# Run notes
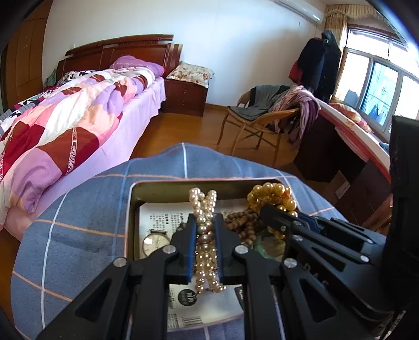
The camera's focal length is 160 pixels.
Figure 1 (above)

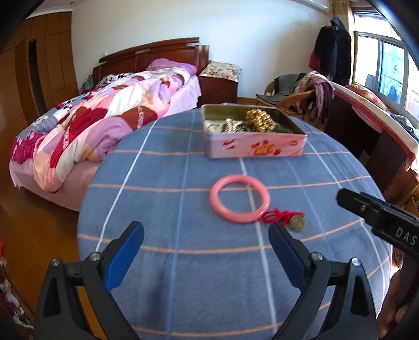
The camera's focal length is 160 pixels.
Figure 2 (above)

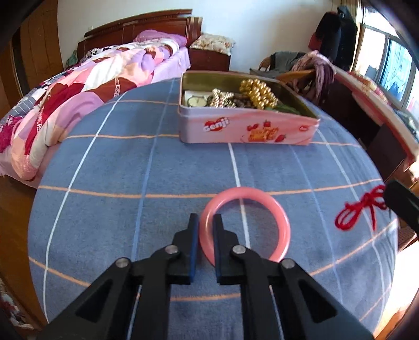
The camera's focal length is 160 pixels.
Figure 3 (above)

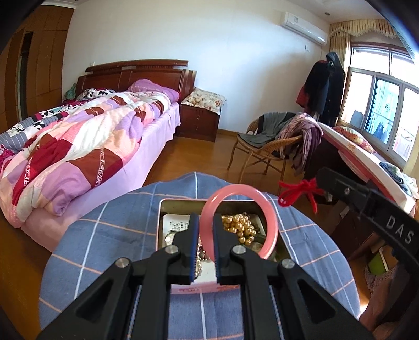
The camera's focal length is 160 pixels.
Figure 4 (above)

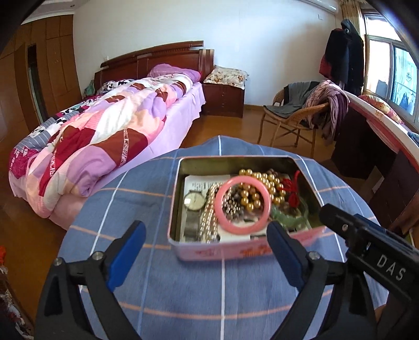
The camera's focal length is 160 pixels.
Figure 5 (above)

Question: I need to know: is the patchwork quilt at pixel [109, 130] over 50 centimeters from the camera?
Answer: Yes.

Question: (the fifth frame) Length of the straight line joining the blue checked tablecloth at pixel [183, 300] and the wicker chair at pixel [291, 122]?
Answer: 113.0 centimeters.

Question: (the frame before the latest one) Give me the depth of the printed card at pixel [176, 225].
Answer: 27.4 centimeters.

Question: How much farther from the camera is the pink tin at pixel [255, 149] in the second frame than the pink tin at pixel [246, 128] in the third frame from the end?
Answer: 8.7 centimeters.

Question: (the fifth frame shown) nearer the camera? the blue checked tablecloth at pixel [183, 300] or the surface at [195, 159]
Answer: The blue checked tablecloth at pixel [183, 300].

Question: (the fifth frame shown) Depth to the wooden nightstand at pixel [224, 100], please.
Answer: 184.1 centimeters.

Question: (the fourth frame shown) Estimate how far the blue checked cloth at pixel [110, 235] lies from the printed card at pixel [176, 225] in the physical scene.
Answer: 12.0 centimeters.

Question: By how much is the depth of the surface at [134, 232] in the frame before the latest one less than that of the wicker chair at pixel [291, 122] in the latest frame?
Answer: 69.4 centimeters.

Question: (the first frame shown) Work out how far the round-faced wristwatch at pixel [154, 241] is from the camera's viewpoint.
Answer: 15.4 centimeters.

